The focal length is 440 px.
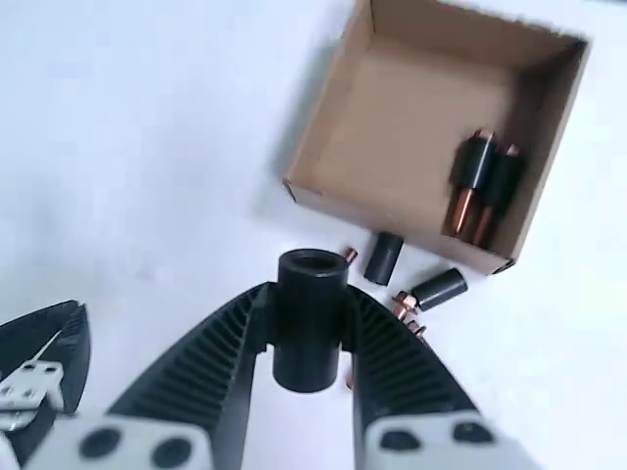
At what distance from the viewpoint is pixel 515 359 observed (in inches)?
11.35

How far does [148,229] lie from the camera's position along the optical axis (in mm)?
338

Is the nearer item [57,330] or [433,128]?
[57,330]

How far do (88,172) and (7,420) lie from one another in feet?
0.73

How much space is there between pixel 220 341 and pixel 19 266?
0.32 meters

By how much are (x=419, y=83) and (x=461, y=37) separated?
0.133 ft

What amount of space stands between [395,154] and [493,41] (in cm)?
9.9

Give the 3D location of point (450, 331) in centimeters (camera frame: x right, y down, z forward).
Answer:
(8.6, 6.5, 29.7)

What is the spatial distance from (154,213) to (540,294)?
28.3 centimetres

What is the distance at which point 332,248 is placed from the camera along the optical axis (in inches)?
12.47

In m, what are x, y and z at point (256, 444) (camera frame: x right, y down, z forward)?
(-0.045, 0.141, 0.298)

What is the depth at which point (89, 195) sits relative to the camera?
0.35m

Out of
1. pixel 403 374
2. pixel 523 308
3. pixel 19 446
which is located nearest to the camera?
pixel 403 374

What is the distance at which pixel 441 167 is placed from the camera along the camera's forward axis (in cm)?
31.6

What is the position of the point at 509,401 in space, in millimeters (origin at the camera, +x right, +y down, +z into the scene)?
(120, 107, 284)

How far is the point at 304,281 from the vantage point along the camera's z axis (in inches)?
4.96

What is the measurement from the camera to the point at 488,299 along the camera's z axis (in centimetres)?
29.8

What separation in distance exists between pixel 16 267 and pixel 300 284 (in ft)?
1.05

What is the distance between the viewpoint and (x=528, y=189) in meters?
0.27

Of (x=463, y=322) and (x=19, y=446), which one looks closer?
(x=19, y=446)

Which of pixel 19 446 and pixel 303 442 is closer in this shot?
pixel 19 446

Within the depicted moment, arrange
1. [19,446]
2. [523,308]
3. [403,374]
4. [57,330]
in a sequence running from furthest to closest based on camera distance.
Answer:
[523,308] → [57,330] → [19,446] → [403,374]

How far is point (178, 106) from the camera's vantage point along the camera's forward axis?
35.4 centimetres
